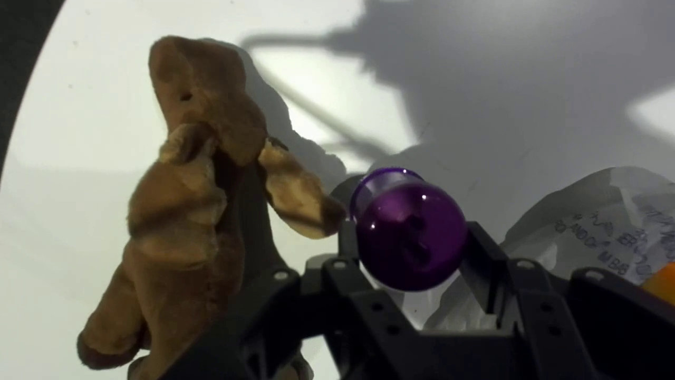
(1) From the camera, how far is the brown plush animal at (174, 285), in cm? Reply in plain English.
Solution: The depth of the brown plush animal at (174, 285) is 17.7 centimetres.
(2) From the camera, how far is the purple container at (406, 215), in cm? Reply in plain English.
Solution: The depth of the purple container at (406, 215) is 14.7 centimetres.
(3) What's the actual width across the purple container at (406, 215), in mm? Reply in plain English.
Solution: The span of the purple container at (406, 215) from edge to edge is 42 millimetres.
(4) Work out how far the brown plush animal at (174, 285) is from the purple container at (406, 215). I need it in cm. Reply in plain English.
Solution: The brown plush animal at (174, 285) and the purple container at (406, 215) sit about 11.1 centimetres from each other.
